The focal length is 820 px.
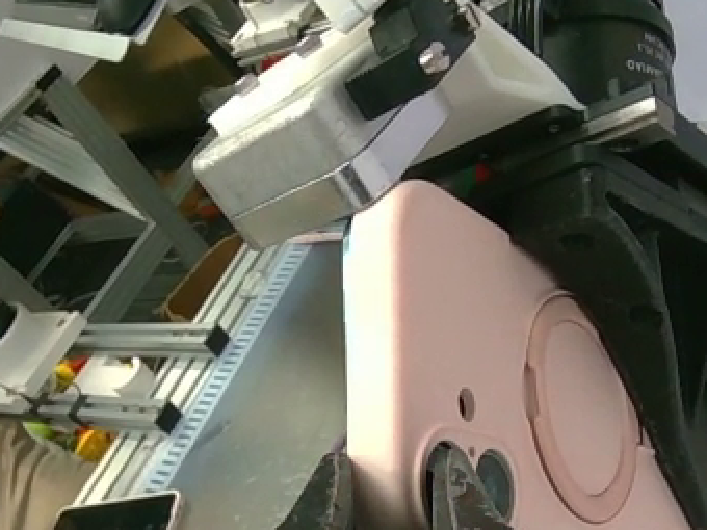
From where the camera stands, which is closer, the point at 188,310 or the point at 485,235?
the point at 485,235

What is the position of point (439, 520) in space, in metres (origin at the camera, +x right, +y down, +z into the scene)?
(0.011, 0.034, 0.104)

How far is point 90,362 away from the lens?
103.3 cm

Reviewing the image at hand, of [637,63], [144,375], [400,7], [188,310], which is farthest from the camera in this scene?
[188,310]

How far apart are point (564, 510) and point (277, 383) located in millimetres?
680

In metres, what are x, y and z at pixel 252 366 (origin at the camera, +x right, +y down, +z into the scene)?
(-0.107, 0.110, 0.875)

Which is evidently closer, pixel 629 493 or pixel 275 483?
pixel 629 493

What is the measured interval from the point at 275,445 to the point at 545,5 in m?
0.613

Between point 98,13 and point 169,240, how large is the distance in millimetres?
1831

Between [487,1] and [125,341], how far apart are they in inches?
33.61

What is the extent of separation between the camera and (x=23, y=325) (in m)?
1.044

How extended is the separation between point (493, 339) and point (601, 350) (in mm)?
50

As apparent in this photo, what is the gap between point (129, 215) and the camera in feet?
8.811

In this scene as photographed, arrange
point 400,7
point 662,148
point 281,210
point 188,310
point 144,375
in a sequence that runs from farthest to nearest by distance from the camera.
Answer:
point 188,310 → point 144,375 → point 662,148 → point 281,210 → point 400,7

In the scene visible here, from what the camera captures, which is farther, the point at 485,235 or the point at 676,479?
the point at 676,479

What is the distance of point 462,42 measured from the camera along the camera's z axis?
147 millimetres

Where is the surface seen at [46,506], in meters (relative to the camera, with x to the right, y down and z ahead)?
(-0.383, 0.302, 1.009)

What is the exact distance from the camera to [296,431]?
2.527 feet

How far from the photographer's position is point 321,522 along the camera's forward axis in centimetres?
10.1

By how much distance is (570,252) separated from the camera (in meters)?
0.181

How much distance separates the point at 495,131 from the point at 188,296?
1248 mm

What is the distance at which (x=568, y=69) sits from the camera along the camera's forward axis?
21.2cm

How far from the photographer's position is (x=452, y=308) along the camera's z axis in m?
0.157
